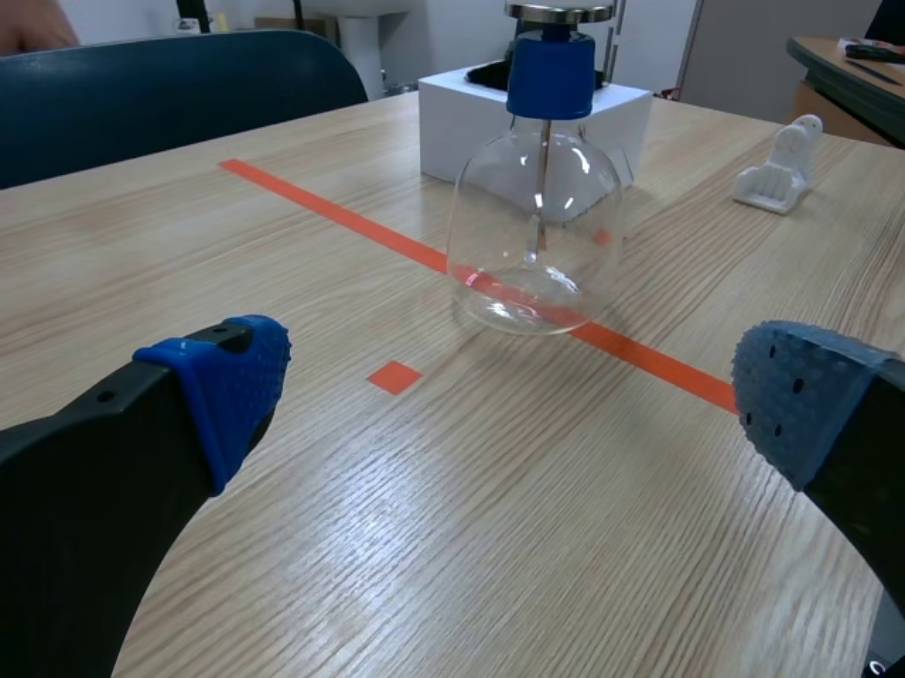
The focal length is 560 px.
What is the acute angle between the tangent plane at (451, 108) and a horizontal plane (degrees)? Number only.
88
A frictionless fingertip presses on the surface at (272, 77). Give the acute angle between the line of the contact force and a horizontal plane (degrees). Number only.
34
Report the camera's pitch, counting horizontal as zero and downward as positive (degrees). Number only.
37
